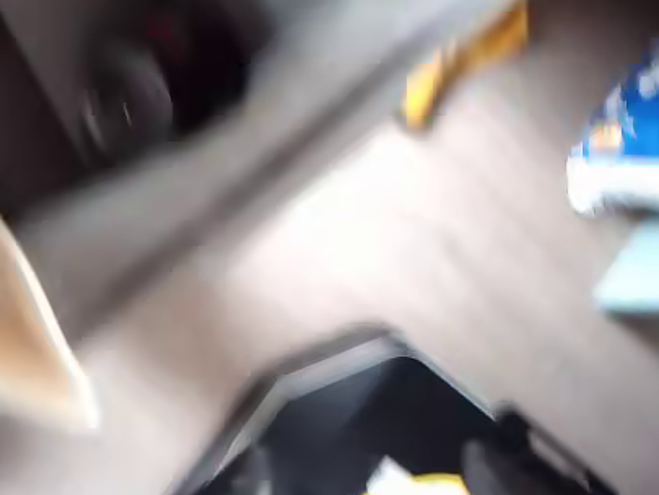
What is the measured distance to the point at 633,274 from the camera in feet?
3.45

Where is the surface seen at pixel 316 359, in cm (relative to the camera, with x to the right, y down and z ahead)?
(-1.6, 13.3, 87.0)

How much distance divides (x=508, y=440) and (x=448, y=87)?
484 millimetres

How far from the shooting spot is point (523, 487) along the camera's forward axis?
0.350 ft

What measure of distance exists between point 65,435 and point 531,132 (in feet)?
2.44

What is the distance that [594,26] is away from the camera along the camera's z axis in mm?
1136

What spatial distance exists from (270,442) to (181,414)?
0.14 m

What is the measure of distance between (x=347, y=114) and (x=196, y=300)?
0.67 metres

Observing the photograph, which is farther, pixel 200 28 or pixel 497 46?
pixel 497 46

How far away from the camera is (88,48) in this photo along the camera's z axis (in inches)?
16.40

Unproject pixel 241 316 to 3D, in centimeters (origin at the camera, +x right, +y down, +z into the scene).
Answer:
(-10.7, 8.4, 89.2)

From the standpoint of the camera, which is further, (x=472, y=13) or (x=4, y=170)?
(x=4, y=170)

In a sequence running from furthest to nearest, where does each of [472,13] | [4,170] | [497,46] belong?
[497,46], [4,170], [472,13]

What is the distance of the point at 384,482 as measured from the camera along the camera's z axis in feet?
2.63

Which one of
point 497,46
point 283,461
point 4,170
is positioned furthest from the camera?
point 497,46

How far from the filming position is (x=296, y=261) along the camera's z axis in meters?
0.93

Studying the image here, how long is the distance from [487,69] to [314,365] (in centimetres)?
50.1

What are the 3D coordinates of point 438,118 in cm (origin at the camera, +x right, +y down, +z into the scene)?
(14.9, -17.6, 102.2)

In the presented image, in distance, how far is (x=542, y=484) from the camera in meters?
0.88

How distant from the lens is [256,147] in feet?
0.76

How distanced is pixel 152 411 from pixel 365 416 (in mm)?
248

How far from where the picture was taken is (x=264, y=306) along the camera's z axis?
2.966 feet
